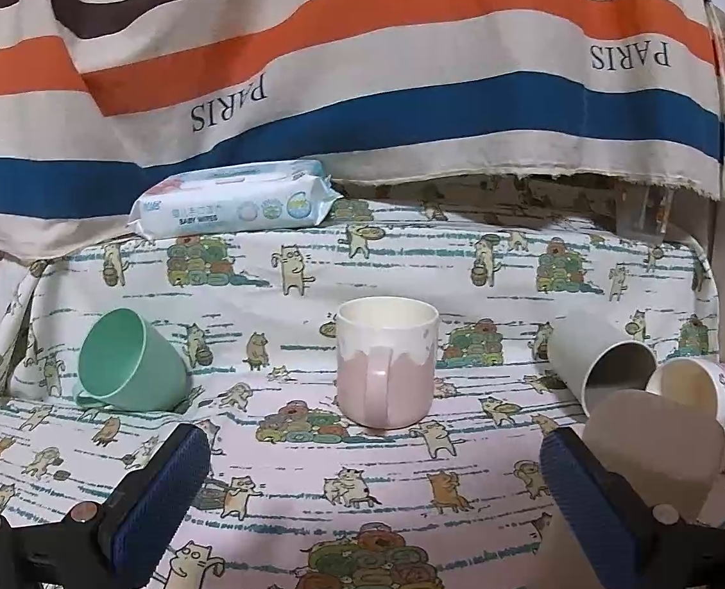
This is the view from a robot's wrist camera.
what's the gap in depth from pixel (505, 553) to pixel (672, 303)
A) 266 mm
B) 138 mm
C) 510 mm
A) 266 mm
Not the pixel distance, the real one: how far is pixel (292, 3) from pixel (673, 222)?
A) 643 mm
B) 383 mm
A) 643 mm
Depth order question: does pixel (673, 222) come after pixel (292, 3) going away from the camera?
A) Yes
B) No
A) Yes
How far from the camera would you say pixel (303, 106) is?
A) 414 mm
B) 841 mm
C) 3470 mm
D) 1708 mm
A) 414 mm
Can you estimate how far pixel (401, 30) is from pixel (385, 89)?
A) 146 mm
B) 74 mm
B) 74 mm
